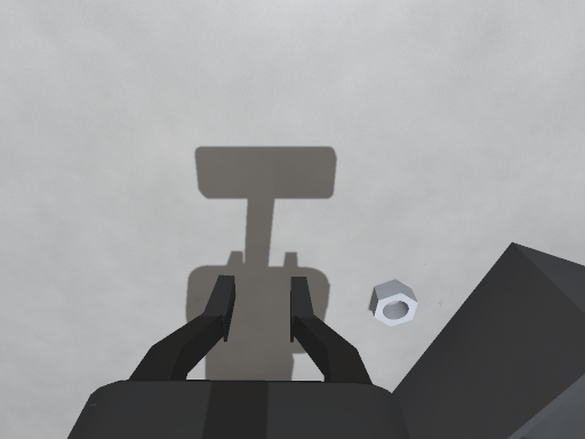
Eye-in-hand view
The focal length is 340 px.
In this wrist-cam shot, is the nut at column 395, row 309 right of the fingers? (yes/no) Yes.
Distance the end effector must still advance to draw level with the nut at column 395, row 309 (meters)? ~0.046 meters.
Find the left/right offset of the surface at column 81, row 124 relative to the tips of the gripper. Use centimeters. 9.4 centimeters to the left.
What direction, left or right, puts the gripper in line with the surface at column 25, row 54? Left.
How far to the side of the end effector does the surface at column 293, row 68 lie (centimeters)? 1.5 centimeters to the right.
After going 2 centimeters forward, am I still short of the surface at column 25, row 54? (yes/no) Yes.
